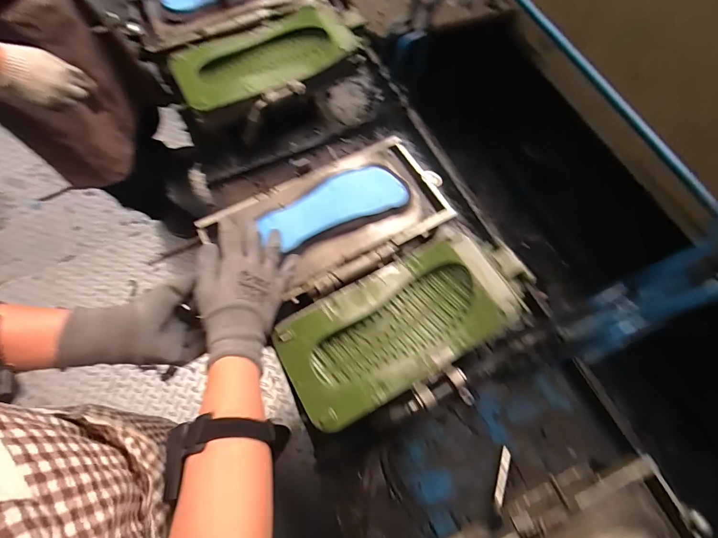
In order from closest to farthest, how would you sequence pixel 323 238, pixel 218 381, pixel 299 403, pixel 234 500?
pixel 234 500 → pixel 218 381 → pixel 299 403 → pixel 323 238

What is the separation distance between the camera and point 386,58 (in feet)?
2.768

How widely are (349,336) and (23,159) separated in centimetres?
187.8

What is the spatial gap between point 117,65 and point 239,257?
3.198ft

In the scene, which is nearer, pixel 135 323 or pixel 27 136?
pixel 135 323

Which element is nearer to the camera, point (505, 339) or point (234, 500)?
point (234, 500)

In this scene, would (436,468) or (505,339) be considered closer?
(436,468)

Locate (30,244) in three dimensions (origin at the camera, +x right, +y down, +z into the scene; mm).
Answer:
(-1322, -97, 1475)

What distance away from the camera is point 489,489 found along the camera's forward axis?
0.603 m

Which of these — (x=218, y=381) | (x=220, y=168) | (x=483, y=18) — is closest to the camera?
(x=218, y=381)

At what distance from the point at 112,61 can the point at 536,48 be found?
1291 millimetres

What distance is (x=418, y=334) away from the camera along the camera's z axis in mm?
577

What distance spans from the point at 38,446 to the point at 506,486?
643 mm

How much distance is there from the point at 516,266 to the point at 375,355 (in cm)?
26.6

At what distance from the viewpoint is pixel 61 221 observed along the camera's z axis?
151.2 centimetres

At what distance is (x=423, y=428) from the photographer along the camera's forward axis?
631 mm

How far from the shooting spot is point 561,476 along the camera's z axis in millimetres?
626

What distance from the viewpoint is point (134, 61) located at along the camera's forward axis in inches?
40.40

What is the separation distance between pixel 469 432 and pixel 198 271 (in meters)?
0.525

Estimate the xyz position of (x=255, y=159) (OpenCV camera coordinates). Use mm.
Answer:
(-230, -242, 811)

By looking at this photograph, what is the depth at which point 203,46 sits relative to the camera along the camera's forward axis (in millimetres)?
753

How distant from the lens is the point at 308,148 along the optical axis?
0.839 meters

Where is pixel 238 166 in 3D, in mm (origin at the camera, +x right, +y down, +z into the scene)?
(-266, -226, 808)
